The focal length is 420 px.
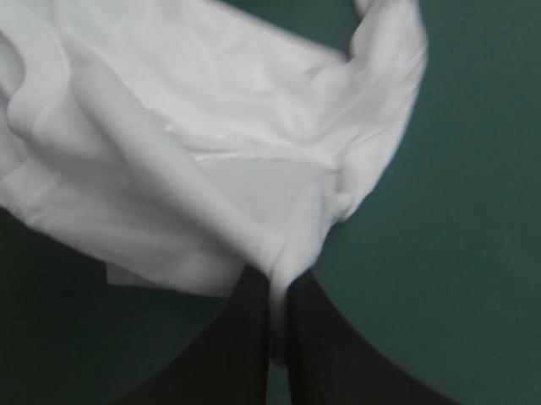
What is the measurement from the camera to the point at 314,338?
0.261ft

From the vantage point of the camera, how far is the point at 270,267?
111 mm

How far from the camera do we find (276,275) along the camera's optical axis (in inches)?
4.28

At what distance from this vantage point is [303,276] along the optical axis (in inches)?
4.23

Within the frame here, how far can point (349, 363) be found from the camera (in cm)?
7.1

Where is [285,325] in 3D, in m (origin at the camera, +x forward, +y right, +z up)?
(0.106, 0.004, -0.036)

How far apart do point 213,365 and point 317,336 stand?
0.83 inches

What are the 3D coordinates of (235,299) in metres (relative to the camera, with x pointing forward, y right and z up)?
(0.095, -0.008, -0.027)

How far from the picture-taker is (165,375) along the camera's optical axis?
68 mm

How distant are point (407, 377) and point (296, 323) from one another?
0.026m

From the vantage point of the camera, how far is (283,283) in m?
0.106

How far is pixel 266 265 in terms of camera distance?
0.113m

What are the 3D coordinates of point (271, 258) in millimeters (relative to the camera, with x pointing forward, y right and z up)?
(113, 1, -21)

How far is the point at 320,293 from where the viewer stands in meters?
0.098
